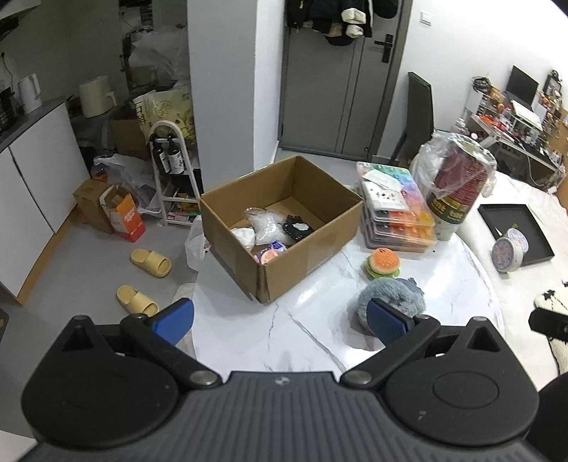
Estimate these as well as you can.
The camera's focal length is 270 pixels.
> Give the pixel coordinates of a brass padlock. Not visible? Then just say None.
None
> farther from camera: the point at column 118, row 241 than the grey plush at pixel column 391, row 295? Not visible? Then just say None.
yes
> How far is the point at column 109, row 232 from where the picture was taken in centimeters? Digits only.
128.2
